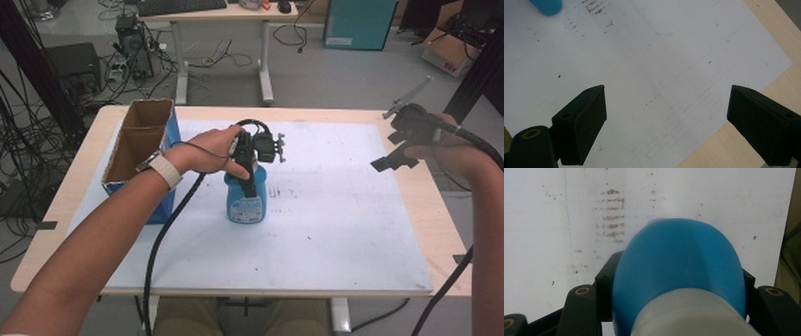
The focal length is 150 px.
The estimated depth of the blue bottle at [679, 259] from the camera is 7.0 centimetres.
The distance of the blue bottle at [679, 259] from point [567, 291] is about 21.9 centimetres.
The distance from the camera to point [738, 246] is 21.6 centimetres.
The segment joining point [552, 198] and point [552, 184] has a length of 1.8 centimetres.
